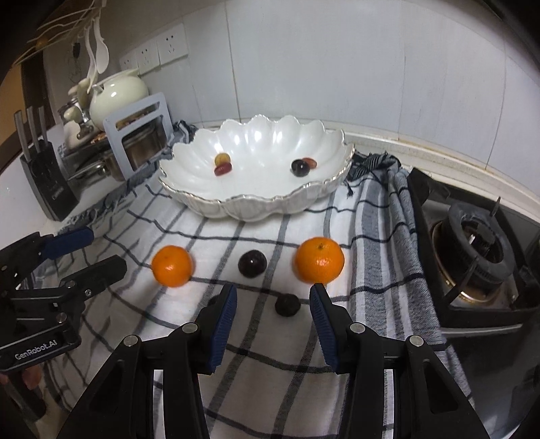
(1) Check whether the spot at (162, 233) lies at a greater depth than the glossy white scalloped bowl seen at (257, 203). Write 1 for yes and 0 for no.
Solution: 1
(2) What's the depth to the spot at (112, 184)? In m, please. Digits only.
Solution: 0.405
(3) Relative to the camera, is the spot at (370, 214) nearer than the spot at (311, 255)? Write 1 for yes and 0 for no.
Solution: 0
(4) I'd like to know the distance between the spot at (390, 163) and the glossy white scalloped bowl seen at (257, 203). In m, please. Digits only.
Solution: 0.233
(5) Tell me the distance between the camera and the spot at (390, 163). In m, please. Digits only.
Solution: 0.277
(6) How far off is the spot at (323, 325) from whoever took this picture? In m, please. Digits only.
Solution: 0.089
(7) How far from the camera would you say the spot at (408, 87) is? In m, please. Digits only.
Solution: 0.251
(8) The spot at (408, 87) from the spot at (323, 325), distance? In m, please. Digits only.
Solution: 0.413
